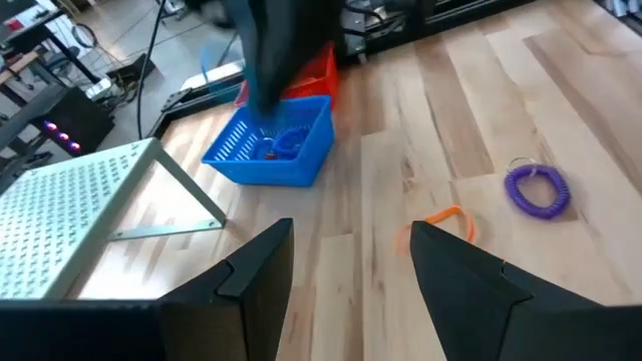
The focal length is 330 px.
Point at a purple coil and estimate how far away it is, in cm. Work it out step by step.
Pixel: (549, 212)
Opposite edges: (517, 167), (561, 212)
Size in the image = sqrt((561 - 517)**2 + (212 - 167)**2) = 63 px
Real size ~ 5.2 cm
Depth = focal length * real size / size in the image = 330 * 5.2 / 63 = 27.2 cm
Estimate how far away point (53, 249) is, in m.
0.249
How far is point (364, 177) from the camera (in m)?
0.365
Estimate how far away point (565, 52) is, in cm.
37.3
